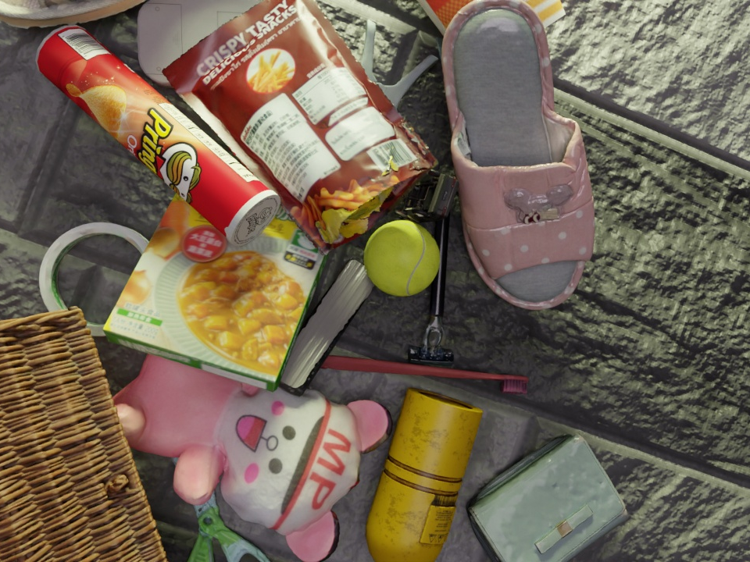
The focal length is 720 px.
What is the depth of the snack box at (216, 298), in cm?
57.1
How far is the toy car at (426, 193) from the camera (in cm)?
60.7
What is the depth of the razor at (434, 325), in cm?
64.3
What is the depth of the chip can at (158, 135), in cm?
56.1
